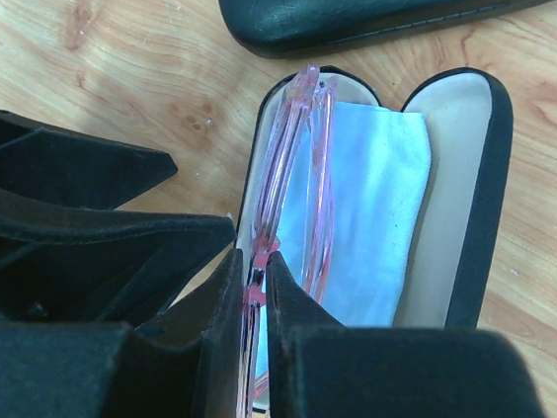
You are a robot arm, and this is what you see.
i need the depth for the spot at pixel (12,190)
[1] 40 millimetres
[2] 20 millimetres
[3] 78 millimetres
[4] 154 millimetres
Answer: [4]
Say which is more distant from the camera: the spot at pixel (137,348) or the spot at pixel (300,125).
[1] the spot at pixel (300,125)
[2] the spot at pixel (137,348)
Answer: [1]
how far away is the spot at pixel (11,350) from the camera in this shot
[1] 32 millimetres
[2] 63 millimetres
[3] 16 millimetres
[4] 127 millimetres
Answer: [1]
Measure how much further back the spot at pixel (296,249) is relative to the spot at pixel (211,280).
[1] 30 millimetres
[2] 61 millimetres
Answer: [2]
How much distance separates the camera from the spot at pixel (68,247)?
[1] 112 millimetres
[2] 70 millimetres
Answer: [1]
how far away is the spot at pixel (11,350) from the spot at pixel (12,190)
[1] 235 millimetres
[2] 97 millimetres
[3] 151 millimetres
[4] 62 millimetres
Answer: [3]
